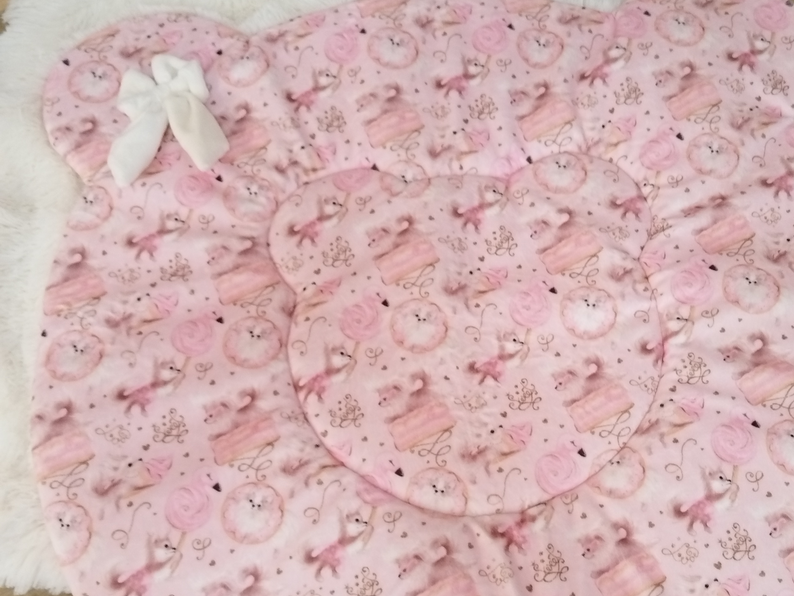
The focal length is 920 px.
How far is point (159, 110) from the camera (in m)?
0.899
